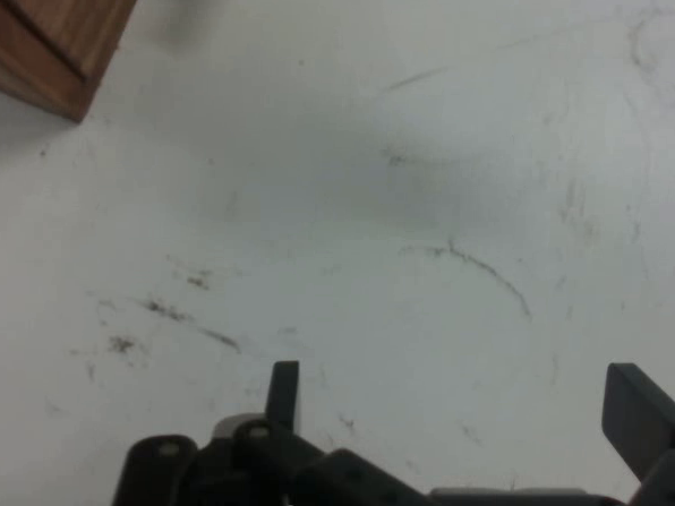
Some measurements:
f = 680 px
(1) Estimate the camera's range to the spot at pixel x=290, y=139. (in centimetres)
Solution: I'd estimate 33 centimeters.
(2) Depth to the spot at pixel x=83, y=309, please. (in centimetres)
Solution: Looks like 32 centimeters.
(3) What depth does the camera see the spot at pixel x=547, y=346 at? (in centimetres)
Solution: About 33 centimeters from the camera.
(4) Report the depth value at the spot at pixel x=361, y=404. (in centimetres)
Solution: It's about 32 centimeters away.
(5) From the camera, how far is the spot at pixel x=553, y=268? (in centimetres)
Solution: About 33 centimeters from the camera.
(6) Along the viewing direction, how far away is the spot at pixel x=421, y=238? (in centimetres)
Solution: I'd say 33 centimeters.
